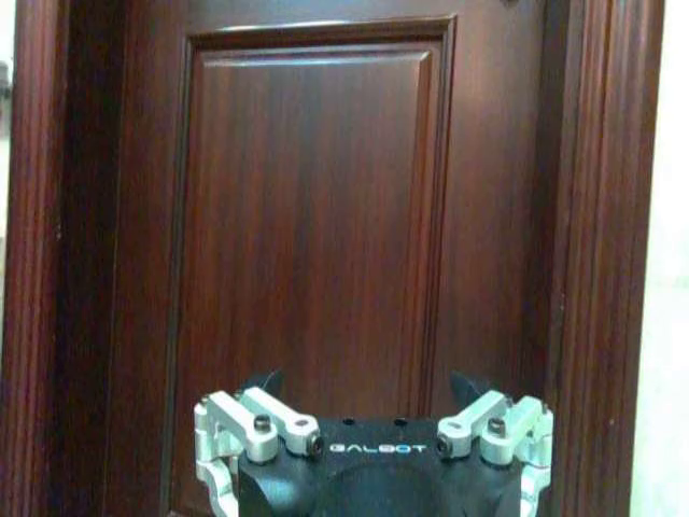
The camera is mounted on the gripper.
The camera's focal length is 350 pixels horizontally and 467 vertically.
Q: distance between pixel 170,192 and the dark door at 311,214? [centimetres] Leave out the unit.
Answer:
25.8
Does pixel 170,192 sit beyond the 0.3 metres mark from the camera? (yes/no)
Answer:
yes
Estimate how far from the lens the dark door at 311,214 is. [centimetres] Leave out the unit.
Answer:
54.9
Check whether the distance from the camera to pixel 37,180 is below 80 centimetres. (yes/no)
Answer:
yes
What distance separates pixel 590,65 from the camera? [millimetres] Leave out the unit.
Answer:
360
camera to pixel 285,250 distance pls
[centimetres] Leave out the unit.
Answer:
56.0
